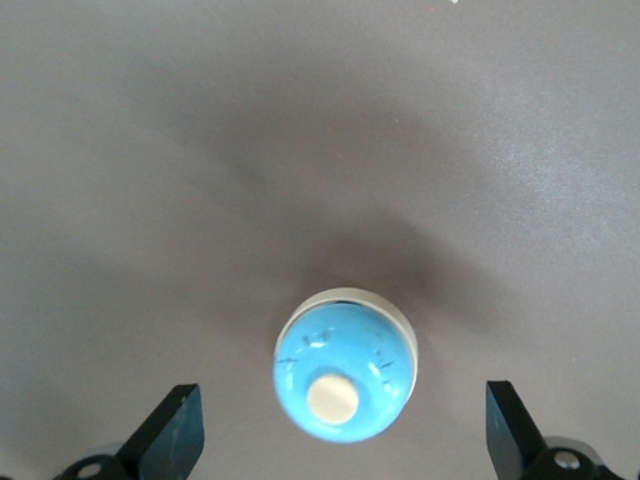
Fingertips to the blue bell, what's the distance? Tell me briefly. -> Close to 0.021 meters.
